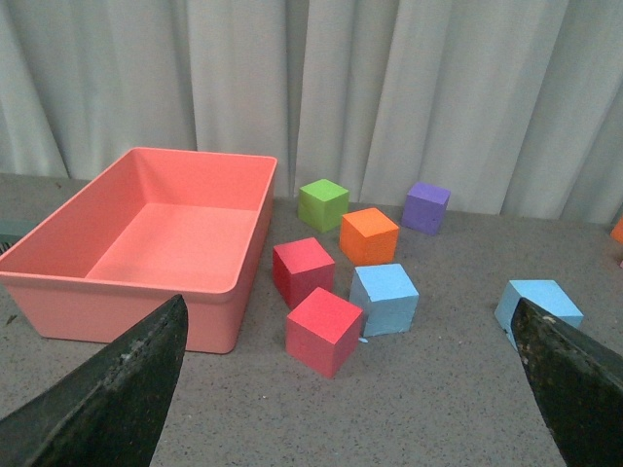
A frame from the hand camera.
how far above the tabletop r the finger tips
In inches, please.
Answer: 10.9
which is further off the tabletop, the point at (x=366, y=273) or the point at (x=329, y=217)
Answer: point at (x=366, y=273)
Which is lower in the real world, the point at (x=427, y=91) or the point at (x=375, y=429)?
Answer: point at (x=375, y=429)
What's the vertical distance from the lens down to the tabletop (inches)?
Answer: 13.8
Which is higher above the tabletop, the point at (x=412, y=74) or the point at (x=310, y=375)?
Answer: point at (x=412, y=74)
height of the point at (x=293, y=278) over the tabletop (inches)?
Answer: 2.1
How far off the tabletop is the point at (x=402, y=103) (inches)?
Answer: 7.5
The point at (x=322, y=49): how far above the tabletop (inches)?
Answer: 10.4
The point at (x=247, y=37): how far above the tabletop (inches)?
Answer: 10.7
